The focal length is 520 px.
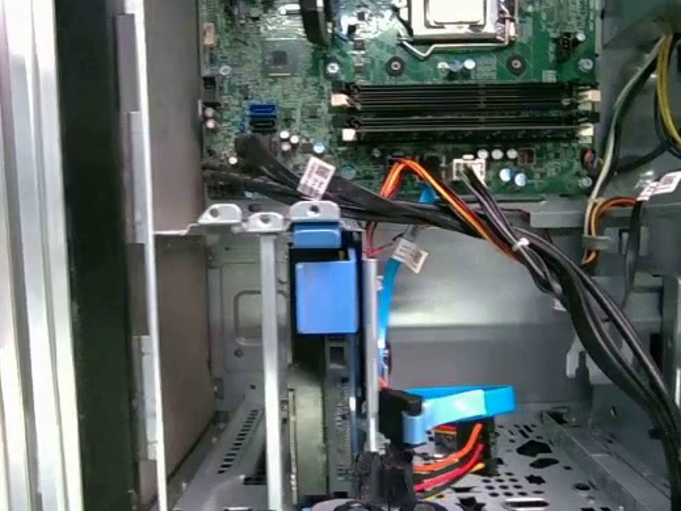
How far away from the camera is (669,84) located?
32.9cm

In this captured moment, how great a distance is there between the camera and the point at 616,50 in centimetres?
33.0

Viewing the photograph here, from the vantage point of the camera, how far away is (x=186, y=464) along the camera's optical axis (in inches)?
10.03

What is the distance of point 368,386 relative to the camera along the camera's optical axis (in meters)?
0.200

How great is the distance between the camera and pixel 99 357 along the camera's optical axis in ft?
0.569

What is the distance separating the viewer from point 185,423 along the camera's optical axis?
0.265m

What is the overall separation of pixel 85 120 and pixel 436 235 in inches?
8.99

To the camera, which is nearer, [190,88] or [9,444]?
[190,88]

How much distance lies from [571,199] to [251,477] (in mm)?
254

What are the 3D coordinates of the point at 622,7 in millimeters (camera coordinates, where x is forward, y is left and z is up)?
(306, -167, 147)

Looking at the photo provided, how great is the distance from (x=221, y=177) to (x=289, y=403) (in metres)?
0.138

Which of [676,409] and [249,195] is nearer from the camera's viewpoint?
[676,409]

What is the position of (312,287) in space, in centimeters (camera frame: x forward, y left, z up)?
(18.8, 1.0, -1.1)

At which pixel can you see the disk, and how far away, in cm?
(324,343), 19.4 cm

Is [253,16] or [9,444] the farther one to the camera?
[9,444]

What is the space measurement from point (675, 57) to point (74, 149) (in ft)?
1.155

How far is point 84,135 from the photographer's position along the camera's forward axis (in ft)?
0.557

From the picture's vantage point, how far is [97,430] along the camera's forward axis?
0.572 feet
